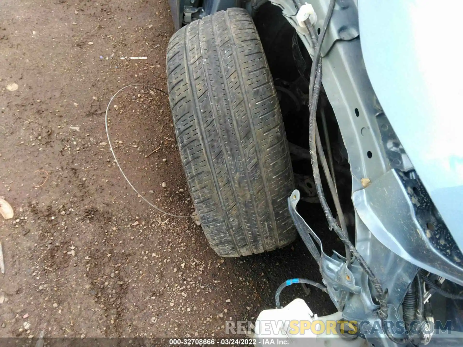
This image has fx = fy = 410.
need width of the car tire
The width of the car tire is 26.2 cm.
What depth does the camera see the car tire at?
Seen from the camera, the car tire lies at a depth of 98.9 cm.
